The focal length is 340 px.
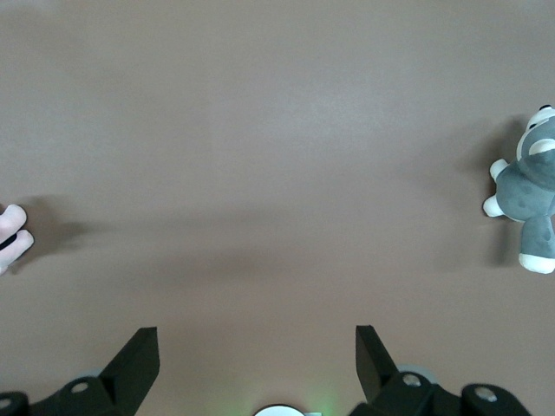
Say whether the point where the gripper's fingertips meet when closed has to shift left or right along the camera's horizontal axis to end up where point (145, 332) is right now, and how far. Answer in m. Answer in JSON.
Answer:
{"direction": "left", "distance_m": 0.048}

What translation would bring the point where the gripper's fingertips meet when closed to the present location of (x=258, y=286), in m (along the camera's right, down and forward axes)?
(-0.032, 0.099, 0.527)

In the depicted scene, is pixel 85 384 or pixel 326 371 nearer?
pixel 85 384

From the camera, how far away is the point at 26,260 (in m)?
0.69

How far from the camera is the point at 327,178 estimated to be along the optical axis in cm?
65.5

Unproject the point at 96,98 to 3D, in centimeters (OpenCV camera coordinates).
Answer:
(-34.9, -21.2, 63.4)

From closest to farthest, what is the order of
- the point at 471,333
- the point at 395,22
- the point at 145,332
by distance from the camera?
the point at 145,332 → the point at 395,22 → the point at 471,333

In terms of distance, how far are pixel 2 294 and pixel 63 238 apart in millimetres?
186

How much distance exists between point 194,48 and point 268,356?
0.64 m

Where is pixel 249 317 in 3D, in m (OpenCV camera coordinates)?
(-0.063, 0.227, 0.702)

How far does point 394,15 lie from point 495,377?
77.0 centimetres

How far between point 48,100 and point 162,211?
0.981 feet

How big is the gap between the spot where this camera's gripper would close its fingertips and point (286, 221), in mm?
507

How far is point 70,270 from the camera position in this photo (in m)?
0.69

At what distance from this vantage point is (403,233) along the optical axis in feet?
2.20

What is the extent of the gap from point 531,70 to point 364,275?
0.50 meters

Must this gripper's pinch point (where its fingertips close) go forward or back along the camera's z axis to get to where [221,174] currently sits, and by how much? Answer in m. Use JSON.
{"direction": "forward", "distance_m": 0.492}

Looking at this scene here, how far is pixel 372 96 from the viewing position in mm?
630

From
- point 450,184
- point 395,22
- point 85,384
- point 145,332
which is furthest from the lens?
point 450,184

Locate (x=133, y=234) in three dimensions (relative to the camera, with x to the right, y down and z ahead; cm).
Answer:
(-29.4, 5.1, 67.6)

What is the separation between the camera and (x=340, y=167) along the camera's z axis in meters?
0.65

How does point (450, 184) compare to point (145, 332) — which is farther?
point (450, 184)

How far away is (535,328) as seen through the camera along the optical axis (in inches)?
27.51

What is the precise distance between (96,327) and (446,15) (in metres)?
0.93

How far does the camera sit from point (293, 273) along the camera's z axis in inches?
26.99

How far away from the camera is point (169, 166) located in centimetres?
65.4

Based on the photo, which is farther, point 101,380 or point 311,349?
point 311,349
